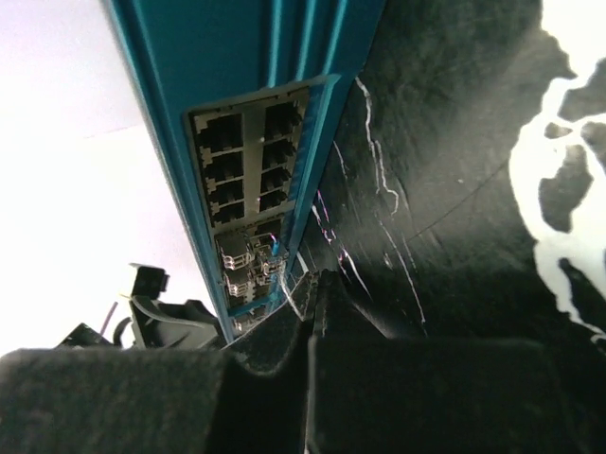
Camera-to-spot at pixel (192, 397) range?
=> From the viewpoint of this photo, the spot at pixel (192, 397) is 1.3 inches away.
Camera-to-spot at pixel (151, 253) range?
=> From the viewpoint of this photo, the spot at pixel (151, 253) is 35.6 inches away.
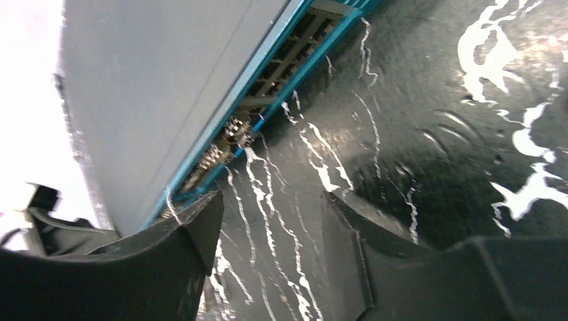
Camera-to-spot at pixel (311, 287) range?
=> From the viewpoint of this photo, the spot at pixel (311, 287) is 7.6 inches away.
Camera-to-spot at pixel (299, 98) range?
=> From the viewpoint of this photo, the spot at pixel (299, 98) is 6.6 inches away.
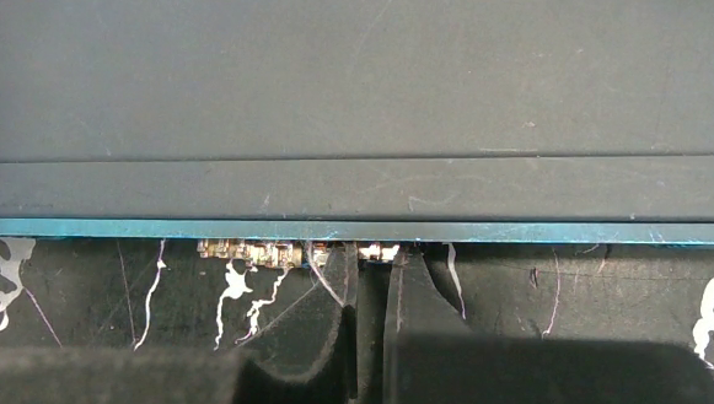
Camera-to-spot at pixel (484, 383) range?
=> From the viewpoint of this photo, the spot at pixel (484, 383) is 1.2 inches away.
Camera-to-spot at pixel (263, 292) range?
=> From the viewpoint of this photo, the spot at pixel (263, 292) is 7.2 inches away.
